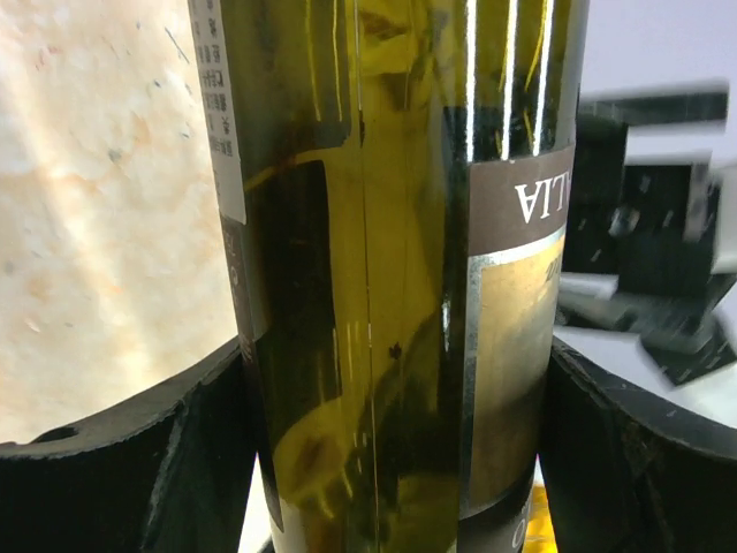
Is the spot at pixel column 37, row 290 nearer the camera than the spot at pixel column 211, row 464, or is it the reverse?
=> spot at pixel column 211, row 464
What distance is the spot at pixel column 552, row 234 from the camera at, in centimetres? Just the number.
=> 9
Looking at this photo, is the spot at pixel column 332, row 340 or the spot at pixel column 10, row 100 farther from where the picture was taken?
=> spot at pixel column 10, row 100
How far away from the viewer does the spot at pixel column 305, row 283 sit, in centimetres? Just the number.
=> 9
how far the spot at pixel column 332, row 340 from the spot at pixel column 211, row 464
[centimetres] Just the number.
=> 4
